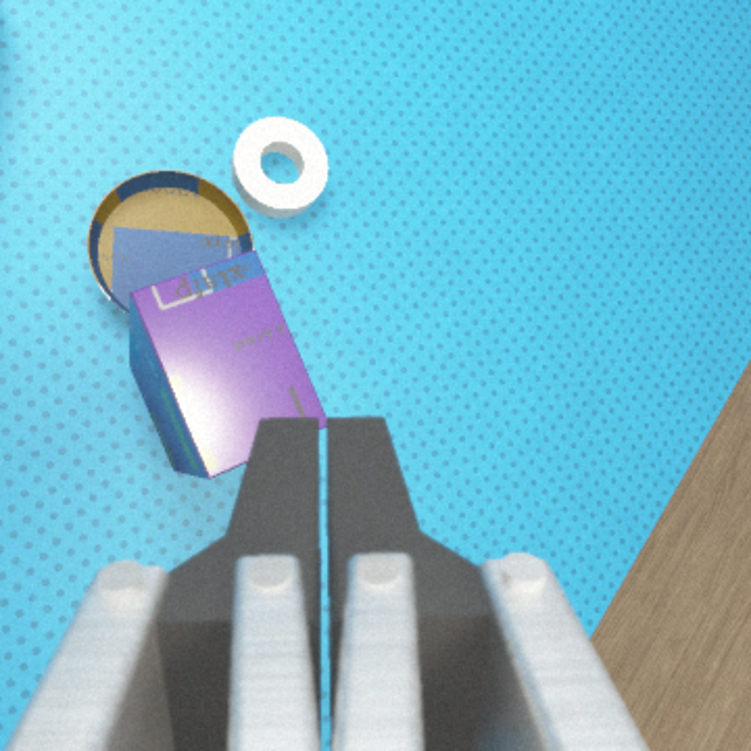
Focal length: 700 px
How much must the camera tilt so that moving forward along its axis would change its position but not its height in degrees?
Approx. 69°.
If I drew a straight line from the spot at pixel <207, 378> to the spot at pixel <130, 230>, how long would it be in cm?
Approx. 25 centimetres.
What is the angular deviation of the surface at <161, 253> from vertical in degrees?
Approx. 90°.
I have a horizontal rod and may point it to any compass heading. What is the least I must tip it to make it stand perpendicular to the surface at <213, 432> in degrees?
Approx. 90°.
